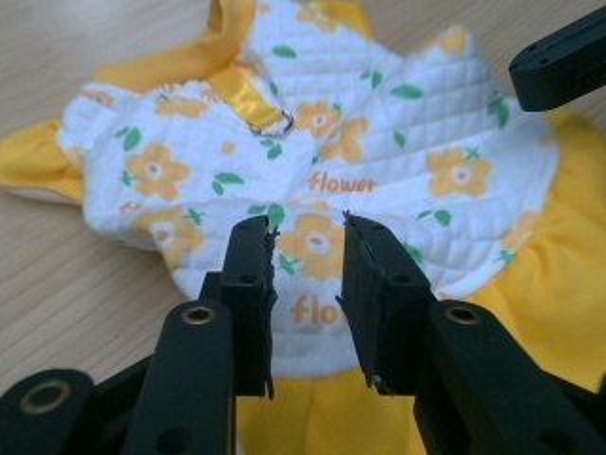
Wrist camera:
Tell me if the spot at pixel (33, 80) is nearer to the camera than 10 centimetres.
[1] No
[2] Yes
1

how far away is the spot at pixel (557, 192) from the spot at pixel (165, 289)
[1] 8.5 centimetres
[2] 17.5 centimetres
2

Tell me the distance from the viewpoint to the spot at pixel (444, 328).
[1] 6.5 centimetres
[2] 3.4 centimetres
1

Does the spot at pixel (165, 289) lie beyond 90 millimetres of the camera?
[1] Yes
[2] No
1

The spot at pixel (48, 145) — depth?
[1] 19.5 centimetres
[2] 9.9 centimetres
1

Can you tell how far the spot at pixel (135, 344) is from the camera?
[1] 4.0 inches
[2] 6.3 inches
2

